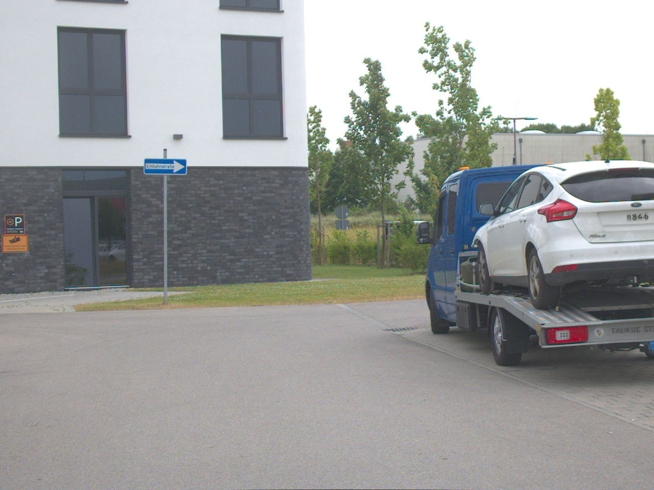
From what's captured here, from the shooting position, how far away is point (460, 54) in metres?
38.6

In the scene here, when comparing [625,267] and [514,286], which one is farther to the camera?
[514,286]

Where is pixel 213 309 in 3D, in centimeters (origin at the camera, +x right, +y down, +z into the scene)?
(-207, 117, 2561)

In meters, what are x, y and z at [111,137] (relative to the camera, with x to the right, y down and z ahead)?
(-5.07, -2.51, 33.05)

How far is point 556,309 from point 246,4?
22544mm

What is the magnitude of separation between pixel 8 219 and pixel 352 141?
1586 centimetres

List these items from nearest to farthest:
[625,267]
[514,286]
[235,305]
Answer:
[625,267] < [514,286] < [235,305]

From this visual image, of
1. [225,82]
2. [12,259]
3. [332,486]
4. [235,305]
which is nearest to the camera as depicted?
[332,486]

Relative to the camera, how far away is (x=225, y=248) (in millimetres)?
34353

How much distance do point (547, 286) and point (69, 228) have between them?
2044 centimetres

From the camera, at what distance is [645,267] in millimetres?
13249

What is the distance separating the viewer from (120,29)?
33179 mm

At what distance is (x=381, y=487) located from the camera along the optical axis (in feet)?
26.9

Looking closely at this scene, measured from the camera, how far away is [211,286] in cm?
3274

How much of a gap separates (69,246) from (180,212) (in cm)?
285

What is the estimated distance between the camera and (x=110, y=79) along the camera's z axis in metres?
33.4

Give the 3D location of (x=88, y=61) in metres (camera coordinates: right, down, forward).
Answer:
(-5.64, -4.33, 33.19)

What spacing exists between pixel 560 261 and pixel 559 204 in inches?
24.9

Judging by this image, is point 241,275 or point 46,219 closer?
point 46,219

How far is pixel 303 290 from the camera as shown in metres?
29.7

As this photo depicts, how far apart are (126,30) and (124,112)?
1915 millimetres

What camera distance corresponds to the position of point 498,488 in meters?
8.21
